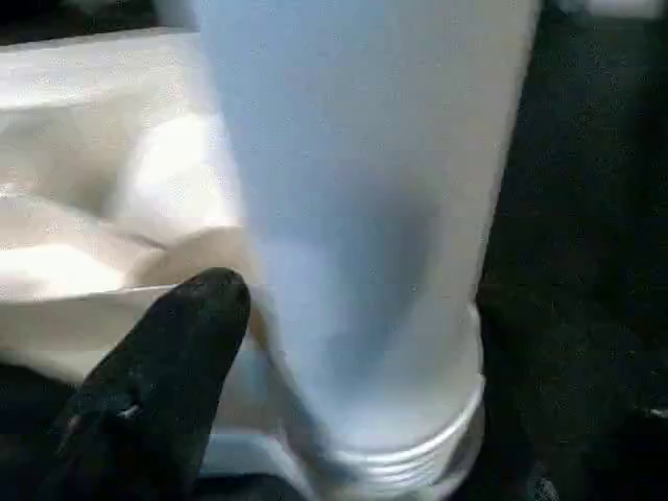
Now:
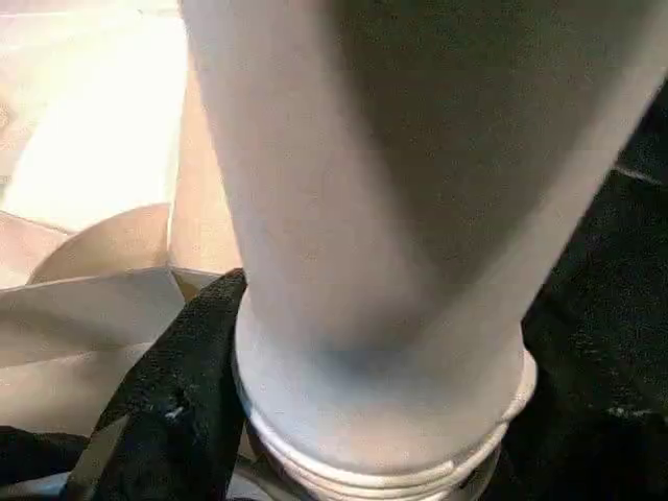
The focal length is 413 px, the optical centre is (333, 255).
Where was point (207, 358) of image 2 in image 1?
on the gripper
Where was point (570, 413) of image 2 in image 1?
on the gripper
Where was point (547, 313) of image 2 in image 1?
on the gripper
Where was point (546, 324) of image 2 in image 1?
on the gripper
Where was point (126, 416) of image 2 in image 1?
on the gripper
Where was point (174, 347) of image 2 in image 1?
on the gripper
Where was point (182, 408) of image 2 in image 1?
on the gripper
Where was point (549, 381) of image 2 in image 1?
on the gripper
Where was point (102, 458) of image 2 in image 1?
on the gripper
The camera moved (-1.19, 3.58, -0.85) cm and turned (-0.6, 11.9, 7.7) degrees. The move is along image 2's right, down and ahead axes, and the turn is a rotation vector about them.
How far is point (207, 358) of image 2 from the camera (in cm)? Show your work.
Match in image 1: it moves with the camera, so can't triangulate
Estimated depth: about 7.2 cm
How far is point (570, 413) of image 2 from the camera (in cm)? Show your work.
Match in image 1: it moves with the camera, so can't triangulate
Estimated depth: about 6.4 cm
